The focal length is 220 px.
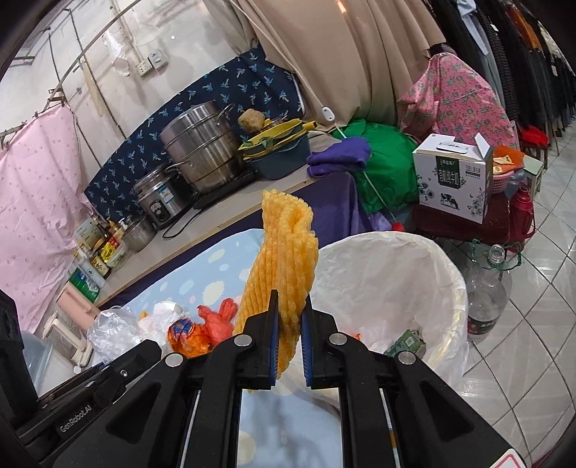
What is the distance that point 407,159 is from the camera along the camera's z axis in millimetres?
688

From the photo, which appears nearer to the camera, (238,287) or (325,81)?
(238,287)

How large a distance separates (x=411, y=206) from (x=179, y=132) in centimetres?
91.3

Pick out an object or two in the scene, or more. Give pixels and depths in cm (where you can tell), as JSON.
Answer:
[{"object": "milk carton box", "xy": [453, 176], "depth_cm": 54.4}, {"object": "yellow foam fruit net", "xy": [284, 252]}, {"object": "empty clear bottle", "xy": [489, 284]}, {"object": "white bag", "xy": [389, 273], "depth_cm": 36.1}]

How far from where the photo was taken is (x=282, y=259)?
9.3 cm

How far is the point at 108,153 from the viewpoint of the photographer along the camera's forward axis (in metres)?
0.98

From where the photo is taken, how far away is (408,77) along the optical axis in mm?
691

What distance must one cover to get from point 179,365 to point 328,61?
1071 mm

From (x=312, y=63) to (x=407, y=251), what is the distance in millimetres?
902

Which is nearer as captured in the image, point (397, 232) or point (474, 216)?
point (397, 232)

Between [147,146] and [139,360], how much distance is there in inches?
48.25

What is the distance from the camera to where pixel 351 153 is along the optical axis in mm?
552

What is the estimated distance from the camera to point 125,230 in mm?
880

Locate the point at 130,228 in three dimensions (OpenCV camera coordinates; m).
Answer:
(-0.764, -0.066, 0.871)

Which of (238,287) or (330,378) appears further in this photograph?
(238,287)

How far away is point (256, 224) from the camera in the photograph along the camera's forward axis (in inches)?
26.48

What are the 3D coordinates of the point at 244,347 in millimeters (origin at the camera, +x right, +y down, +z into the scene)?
(-16, 38, 74)

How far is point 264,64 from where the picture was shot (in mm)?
795
